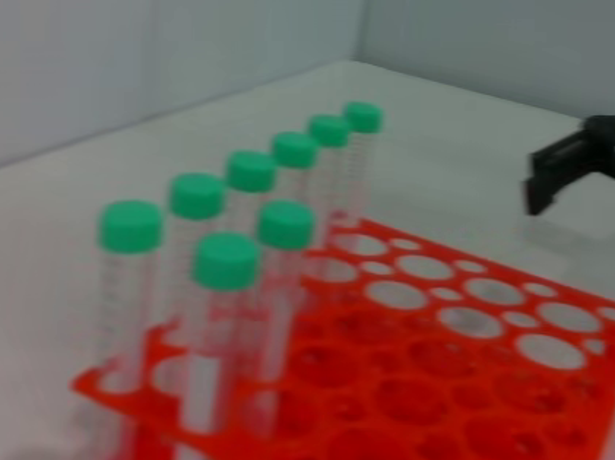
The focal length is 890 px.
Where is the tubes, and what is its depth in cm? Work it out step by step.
Location: (228, 265)
Endpoints: (189, 432), (232, 233)
Apparent span = √((232 - 189)² + (432 - 233)²) = 204 px
Real span ≈ 7.0 cm
Depth = focal length · real span / apparent span = 890 · 7.0 / 204 = 30.5 cm
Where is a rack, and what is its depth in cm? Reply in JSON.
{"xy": [567, 338], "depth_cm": 40.0}
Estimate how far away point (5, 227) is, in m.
0.53
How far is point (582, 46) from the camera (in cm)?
92.6
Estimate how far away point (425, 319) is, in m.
0.40
